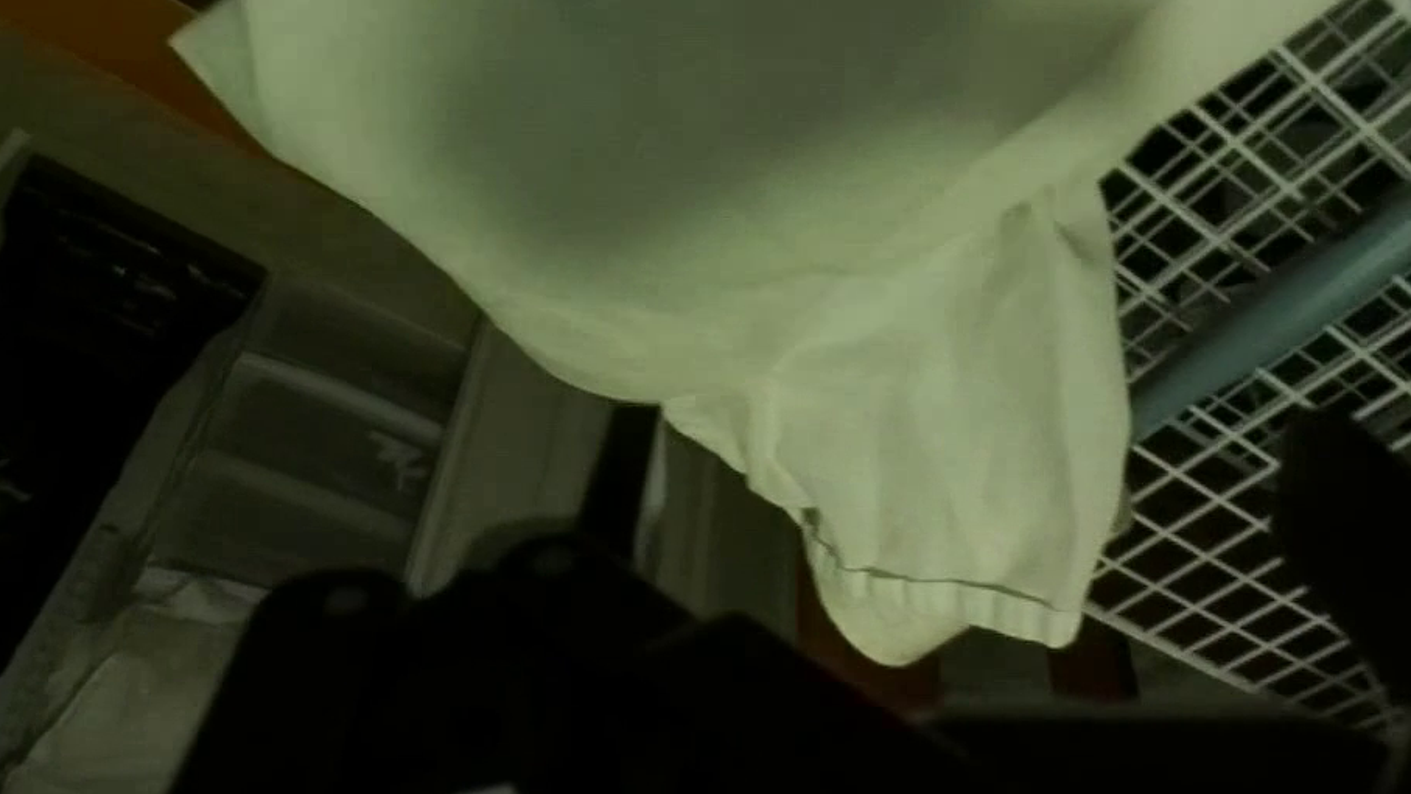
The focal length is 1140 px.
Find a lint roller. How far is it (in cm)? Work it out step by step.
Position in the image: (1288, 310)
Endpoints: (1257, 281), (1301, 345)
Span in pixels = √((1301 − 1257)² + (345 − 281)²) = 78 px
True span ≈ 2.3 cm
Depth = focal length × true span ÷ span in pixels = 1140 × 2.3 ÷ 78 = 33.6 cm
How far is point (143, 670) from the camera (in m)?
1.427
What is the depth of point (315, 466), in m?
1.716
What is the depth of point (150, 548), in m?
1.544
